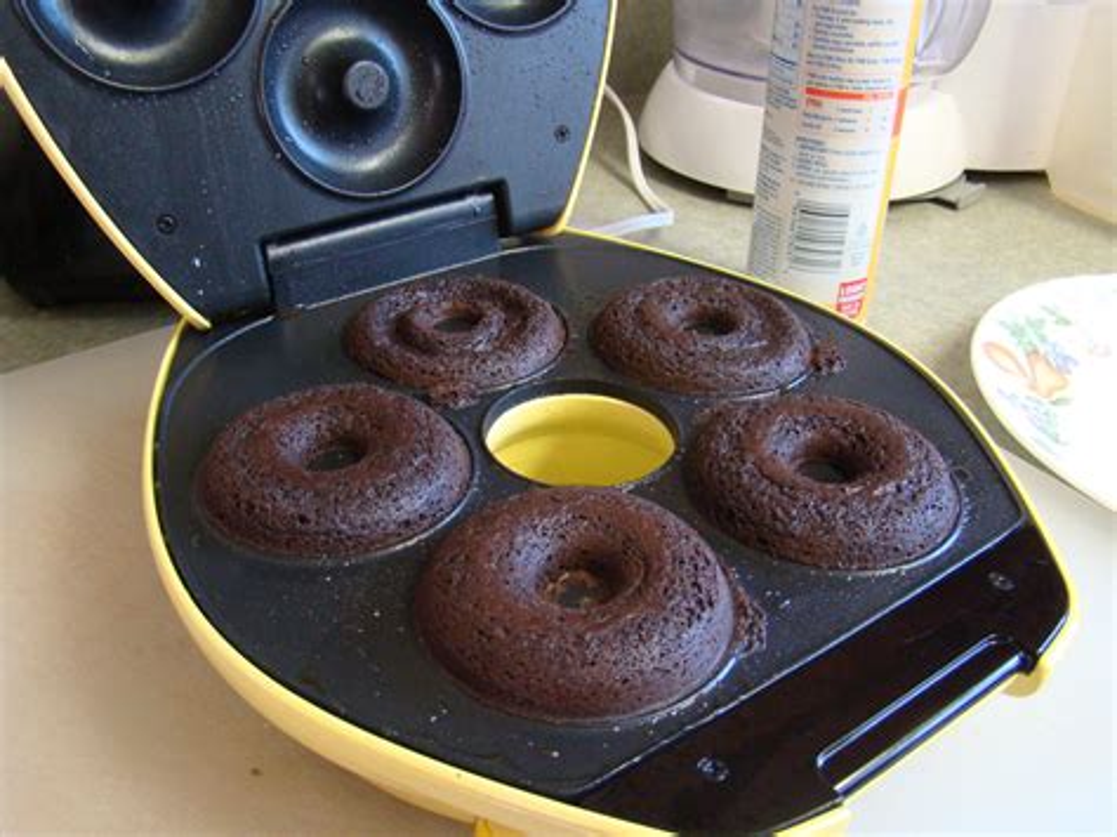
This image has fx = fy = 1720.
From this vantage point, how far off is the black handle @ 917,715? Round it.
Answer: 42 cm
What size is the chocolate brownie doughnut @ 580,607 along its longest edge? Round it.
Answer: 9 cm
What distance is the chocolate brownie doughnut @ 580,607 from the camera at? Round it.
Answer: 45 cm
